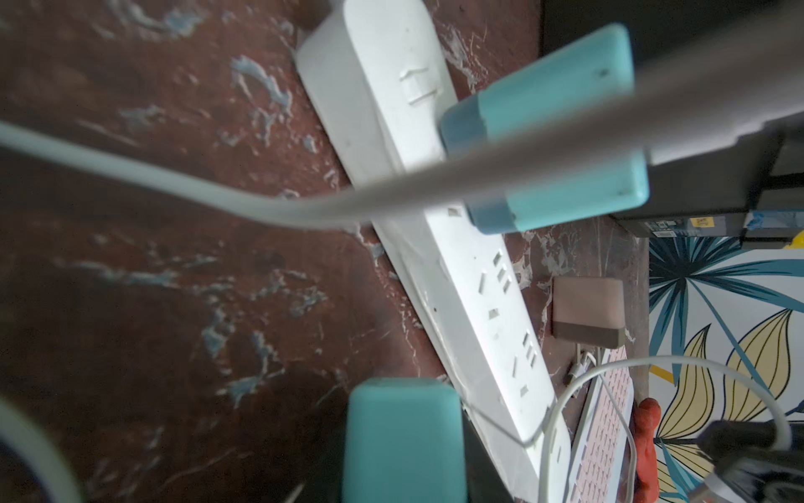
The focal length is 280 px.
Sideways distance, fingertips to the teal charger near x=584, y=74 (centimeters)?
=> Just about 4.1 cm to the right.
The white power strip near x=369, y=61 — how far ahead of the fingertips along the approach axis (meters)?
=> 0.023 m from the fingertips.
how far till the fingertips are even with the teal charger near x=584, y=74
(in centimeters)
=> Close to 1.0 cm.
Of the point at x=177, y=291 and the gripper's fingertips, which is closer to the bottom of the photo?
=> The gripper's fingertips are nearer the bottom of the photo than the point at x=177, y=291.
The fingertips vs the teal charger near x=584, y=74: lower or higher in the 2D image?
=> In the 2D image, the fingertips appear lower than the teal charger near x=584, y=74.
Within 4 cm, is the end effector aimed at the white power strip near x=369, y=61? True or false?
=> False
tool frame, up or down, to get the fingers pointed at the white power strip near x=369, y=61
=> Move up.
